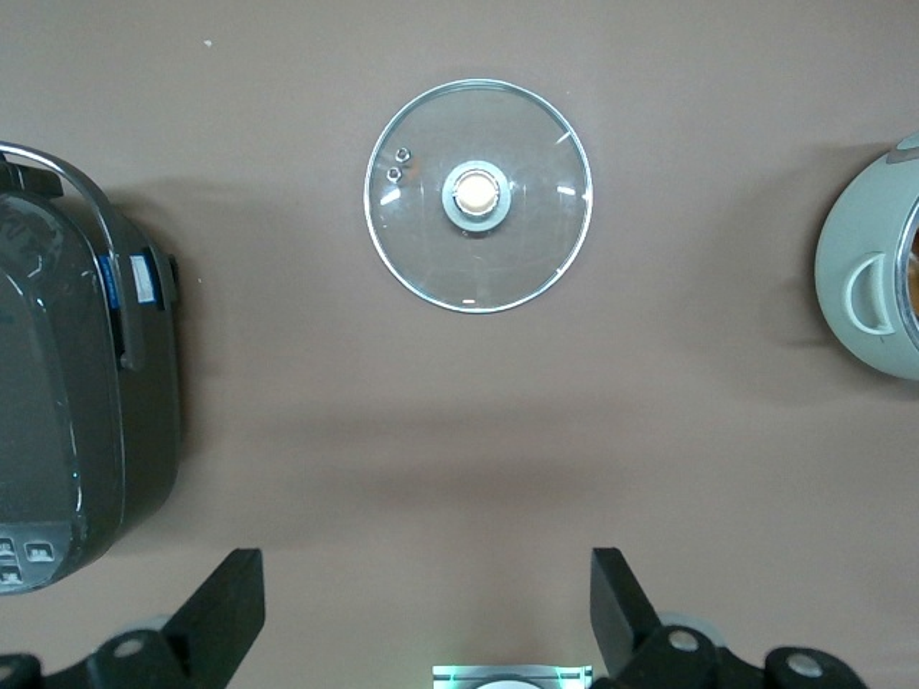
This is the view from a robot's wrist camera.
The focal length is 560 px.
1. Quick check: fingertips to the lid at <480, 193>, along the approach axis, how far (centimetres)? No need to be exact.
Approx. 41 cm
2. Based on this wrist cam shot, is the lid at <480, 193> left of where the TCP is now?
No
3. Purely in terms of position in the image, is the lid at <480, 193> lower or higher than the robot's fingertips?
Higher
